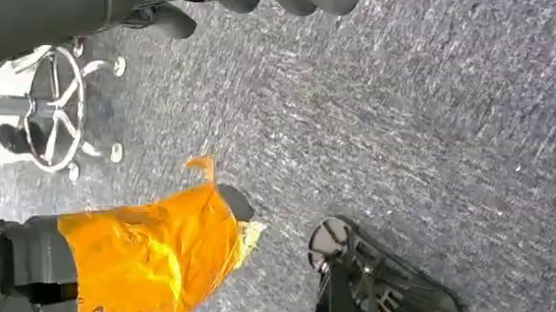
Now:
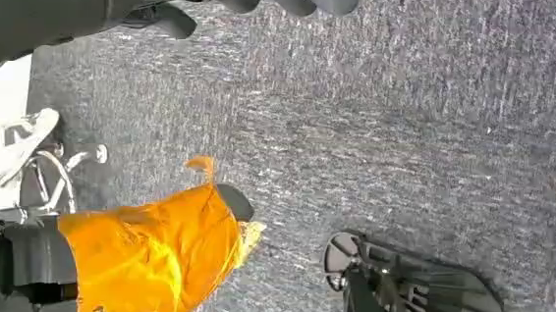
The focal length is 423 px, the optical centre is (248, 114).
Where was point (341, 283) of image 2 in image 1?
[322, 267]
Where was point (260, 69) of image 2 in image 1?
[302, 31]
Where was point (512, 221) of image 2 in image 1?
[507, 261]
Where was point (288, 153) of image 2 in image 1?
[305, 125]
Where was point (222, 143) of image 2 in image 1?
[242, 94]
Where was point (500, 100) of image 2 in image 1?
[541, 142]
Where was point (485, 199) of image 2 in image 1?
[489, 233]
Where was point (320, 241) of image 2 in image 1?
[312, 218]
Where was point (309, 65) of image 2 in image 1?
[354, 43]
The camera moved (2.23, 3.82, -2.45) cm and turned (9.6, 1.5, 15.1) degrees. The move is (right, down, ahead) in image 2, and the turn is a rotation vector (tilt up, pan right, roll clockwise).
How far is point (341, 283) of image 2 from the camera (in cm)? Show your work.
Match in image 1: (322, 267)
Lens distortion: small
Corrected for the turn = (322, 267) rotated by (-9.6, -1.5, -15.1) degrees = (365, 325)
Disparity in y = 325 − 283 = 42 px
Pixels from centre = 325 − 114 = 211 px
Depth = (focal length × move down − pixels from centre × move ahead) / disparity = (423 × 3.82 − 211 × (-2.45)) / 42 = (1615.86 − (-516.95)) / 42 = 2132.81 / 42 = 50.8 cm
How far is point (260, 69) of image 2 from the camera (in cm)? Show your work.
Match in image 1: (302, 31)
Lens distortion: small
Corrected for the turn = (302, 31) rotated by (-9.6, -1.5, -15.1) degrees = (276, 93)
Disparity in y = 93 − 69 = 24 px
Pixels from centre = 93 − 114 = -21 px
Depth = (focal length × move down − pixels from centre × move ahead) / disparity = (423 × 3.82 − (-21) × (-2.45)) / 24 = (1615.86 − 51.45) / 24 = 1564.41 / 24 = 65.2 cm
